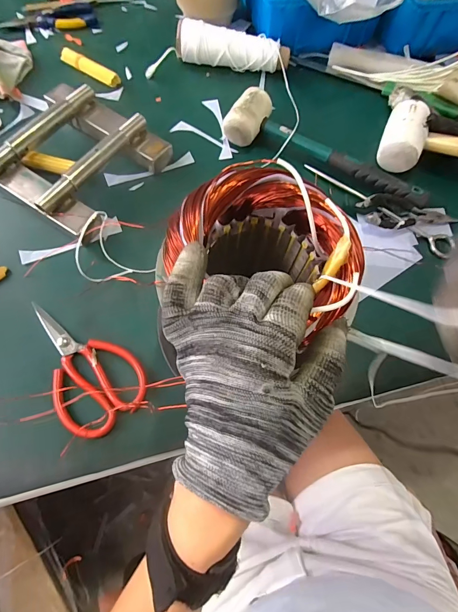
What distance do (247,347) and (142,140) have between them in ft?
1.274

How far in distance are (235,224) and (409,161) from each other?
31.4 cm

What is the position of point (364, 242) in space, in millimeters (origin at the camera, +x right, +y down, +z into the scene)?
(171, -80, 435)

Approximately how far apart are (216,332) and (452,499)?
3.531 feet

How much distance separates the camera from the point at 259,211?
0.273m

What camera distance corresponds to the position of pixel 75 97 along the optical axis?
0.452 meters

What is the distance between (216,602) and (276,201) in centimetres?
47.8

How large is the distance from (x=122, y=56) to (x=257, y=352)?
59.2 cm

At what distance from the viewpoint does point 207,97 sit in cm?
52.5

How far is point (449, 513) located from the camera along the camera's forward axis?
92.5 centimetres

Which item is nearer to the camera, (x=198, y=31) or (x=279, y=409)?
(x=279, y=409)

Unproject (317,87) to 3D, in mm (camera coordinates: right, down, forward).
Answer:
(139, -342, 539)

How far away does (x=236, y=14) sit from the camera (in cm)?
59.1

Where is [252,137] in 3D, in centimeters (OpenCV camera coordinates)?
(3.1, -22.6, 46.3)

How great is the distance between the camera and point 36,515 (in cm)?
62.8

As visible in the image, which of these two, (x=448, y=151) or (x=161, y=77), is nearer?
(x=448, y=151)

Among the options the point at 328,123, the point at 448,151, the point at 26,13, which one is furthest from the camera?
the point at 26,13

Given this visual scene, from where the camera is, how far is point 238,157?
478 millimetres

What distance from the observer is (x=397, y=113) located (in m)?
0.466

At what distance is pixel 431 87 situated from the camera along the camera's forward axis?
0.544m

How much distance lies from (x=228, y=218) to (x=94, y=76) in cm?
41.8

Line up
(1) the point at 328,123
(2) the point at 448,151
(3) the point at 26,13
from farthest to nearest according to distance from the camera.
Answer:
(3) the point at 26,13 → (1) the point at 328,123 → (2) the point at 448,151

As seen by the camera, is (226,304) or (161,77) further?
(161,77)
